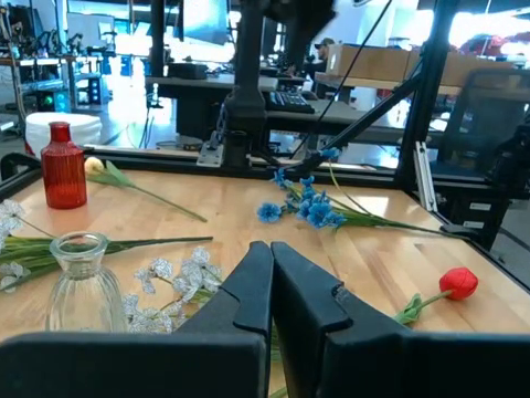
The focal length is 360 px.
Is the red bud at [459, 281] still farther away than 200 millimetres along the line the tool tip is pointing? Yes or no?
yes
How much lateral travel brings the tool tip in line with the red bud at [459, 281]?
Probably 23.6 centimetres to the right.
